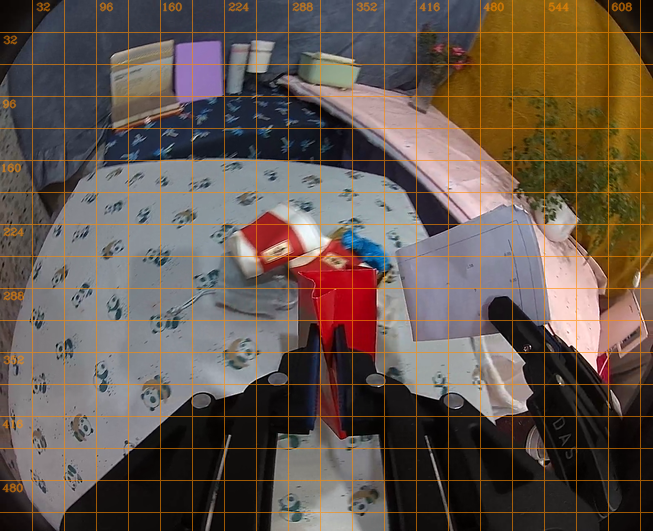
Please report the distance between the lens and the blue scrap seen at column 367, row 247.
Roughly 11.6 inches from the viewpoint.
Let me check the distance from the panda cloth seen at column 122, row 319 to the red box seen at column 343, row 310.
Around 9.5 inches, point to point.
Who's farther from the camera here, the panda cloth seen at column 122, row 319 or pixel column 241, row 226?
The more distant is pixel column 241, row 226.
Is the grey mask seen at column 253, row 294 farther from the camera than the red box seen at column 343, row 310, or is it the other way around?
The farther one is the grey mask.
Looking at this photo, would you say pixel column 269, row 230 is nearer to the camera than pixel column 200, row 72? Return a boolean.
True
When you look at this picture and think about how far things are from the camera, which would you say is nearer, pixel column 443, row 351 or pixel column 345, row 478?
Going with pixel column 345, row 478.
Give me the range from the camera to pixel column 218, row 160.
About 15.2 inches from the camera.
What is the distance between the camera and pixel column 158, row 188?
Approximately 12.6 inches.
